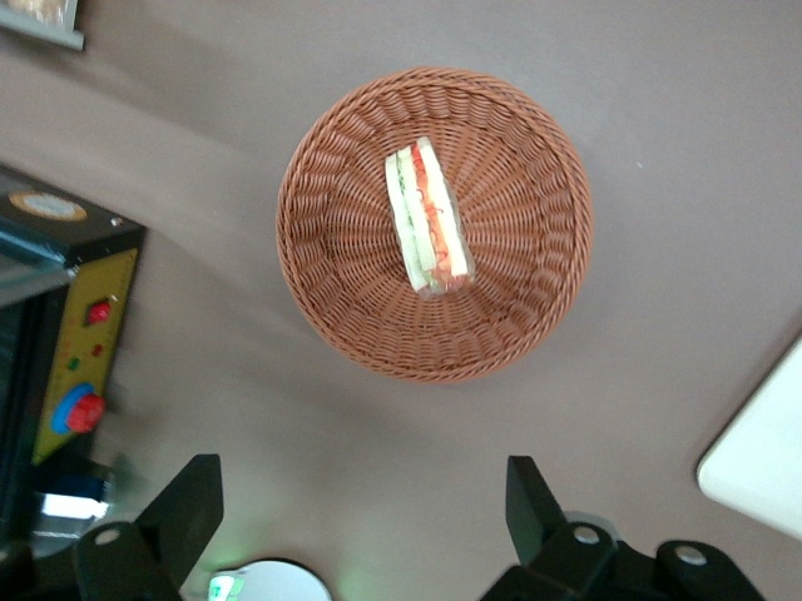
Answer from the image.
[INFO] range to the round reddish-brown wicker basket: 20 in
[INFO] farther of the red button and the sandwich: The red button
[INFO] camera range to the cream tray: 21 in
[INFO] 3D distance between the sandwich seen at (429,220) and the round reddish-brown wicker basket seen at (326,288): 6 in
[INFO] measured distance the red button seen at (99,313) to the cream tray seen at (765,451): 29 in
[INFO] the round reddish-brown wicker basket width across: 11 in
